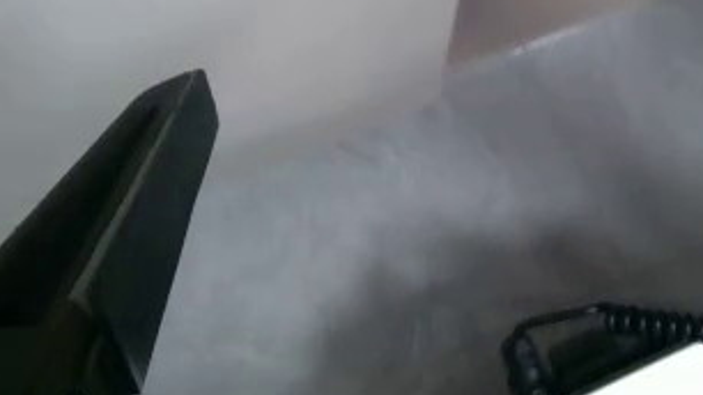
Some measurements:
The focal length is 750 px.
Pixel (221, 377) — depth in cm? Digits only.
77.5
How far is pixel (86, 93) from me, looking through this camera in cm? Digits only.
36.7
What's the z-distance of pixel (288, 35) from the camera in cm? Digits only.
39.1
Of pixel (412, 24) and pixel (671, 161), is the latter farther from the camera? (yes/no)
Yes
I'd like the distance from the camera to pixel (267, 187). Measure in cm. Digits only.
77.8
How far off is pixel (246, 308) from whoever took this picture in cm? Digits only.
77.7
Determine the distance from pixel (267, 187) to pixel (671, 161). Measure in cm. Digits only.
42.4
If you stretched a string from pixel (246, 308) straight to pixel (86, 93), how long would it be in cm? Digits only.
44.1
